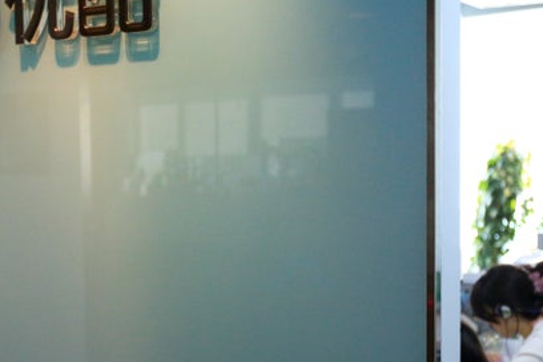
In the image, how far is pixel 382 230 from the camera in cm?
206

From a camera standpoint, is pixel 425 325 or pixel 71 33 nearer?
pixel 425 325

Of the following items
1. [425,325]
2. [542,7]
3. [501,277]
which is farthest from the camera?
[542,7]

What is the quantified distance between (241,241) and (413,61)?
59 cm

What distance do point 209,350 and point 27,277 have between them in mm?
617

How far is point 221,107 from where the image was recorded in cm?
224

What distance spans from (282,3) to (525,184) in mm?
5360

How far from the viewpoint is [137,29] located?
2.31 metres

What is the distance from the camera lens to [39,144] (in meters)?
2.55

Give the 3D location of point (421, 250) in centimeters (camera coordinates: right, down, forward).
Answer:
(32, 15, 202)

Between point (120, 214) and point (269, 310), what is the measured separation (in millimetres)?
493

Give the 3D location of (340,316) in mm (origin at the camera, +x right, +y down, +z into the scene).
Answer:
(154, 304, 2124)

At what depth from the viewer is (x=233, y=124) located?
2.22 meters

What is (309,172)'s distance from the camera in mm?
2143

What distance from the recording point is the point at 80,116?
2458mm

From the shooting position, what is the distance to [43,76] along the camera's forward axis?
2504 mm

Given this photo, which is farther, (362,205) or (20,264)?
(20,264)

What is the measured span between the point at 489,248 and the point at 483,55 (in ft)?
7.37

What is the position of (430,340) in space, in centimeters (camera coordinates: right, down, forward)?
(34, 34, 202)

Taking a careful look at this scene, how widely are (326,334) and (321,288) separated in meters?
0.11

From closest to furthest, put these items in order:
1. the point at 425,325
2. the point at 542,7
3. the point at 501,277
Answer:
1. the point at 425,325
2. the point at 501,277
3. the point at 542,7

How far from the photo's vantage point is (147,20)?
7.52 feet

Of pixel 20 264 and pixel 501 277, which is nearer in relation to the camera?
pixel 20 264
